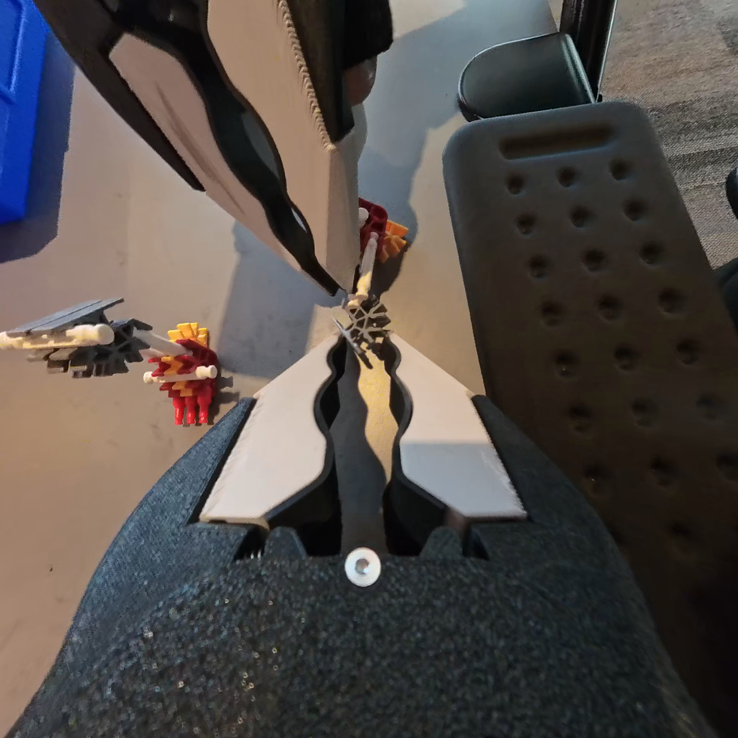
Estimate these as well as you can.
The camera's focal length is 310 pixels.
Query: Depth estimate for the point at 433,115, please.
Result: approx. 18.2cm
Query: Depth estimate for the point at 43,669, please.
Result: approx. 13.8cm
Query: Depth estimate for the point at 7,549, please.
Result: approx. 15.1cm
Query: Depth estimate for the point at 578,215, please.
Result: approx. 13.8cm
